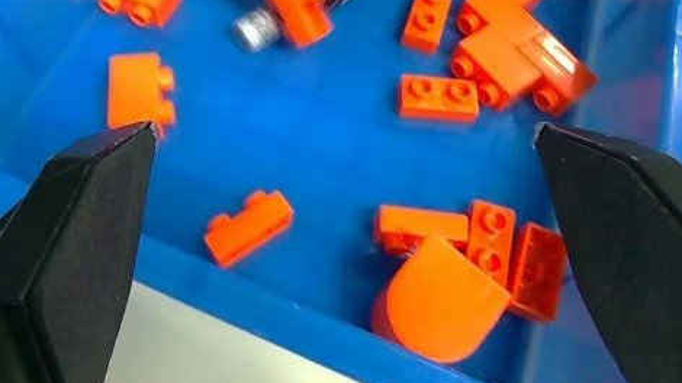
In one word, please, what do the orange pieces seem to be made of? Plastic
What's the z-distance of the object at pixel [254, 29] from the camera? 22.5 cm
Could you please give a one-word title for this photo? Bricks
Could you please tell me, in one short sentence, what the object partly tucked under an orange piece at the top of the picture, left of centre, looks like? It is a shiny, silvery and dark cylindrical object.
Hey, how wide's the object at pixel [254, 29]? 1.9 cm
